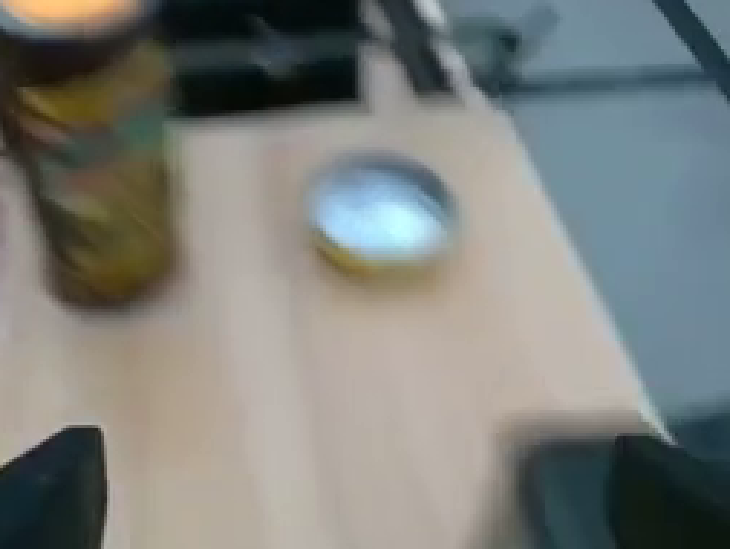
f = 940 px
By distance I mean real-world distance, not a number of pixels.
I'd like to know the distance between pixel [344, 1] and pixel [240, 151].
13.0cm
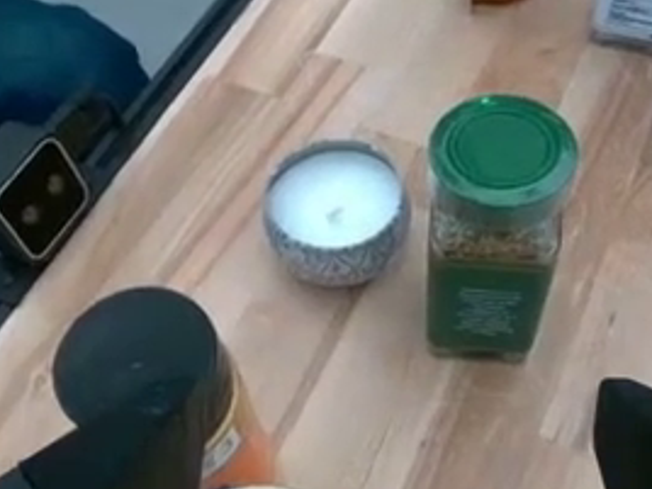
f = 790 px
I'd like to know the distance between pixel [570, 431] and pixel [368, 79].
20.8cm
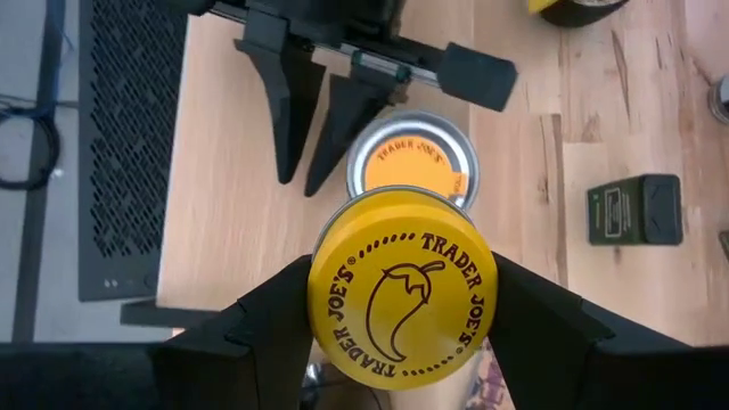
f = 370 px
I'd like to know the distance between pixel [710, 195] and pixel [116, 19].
85.9cm
